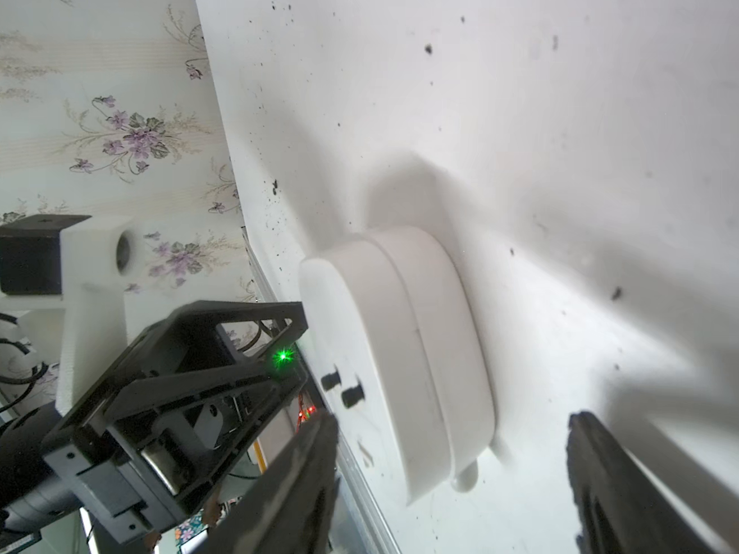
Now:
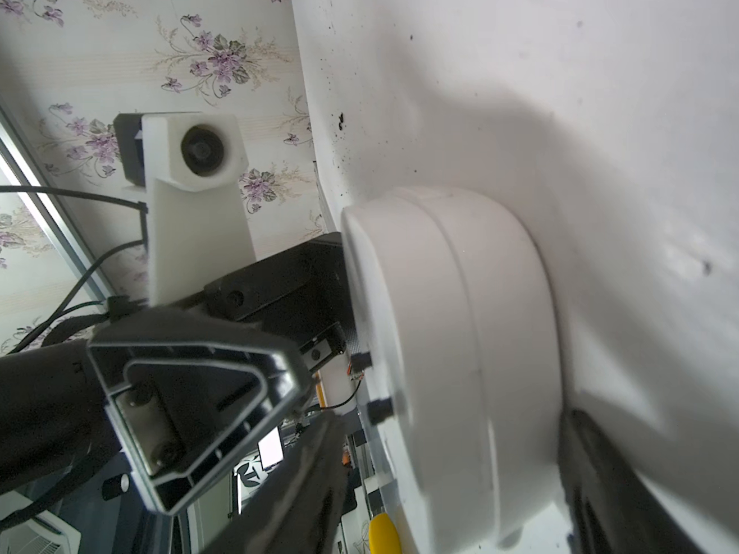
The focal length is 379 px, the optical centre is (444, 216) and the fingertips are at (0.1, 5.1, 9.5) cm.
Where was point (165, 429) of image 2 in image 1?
[173, 461]
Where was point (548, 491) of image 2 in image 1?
[486, 435]
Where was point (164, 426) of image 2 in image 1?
[172, 460]
